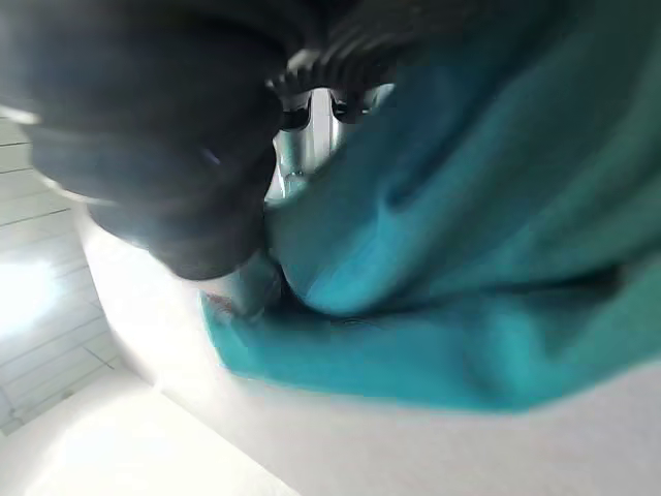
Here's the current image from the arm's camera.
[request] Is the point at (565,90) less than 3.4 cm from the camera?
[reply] no
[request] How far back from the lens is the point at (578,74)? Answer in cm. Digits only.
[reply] 7
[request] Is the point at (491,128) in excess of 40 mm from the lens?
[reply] yes
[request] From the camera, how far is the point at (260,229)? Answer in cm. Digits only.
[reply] 8
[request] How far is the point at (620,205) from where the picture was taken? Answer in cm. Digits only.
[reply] 8
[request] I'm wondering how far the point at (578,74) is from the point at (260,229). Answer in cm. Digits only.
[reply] 8
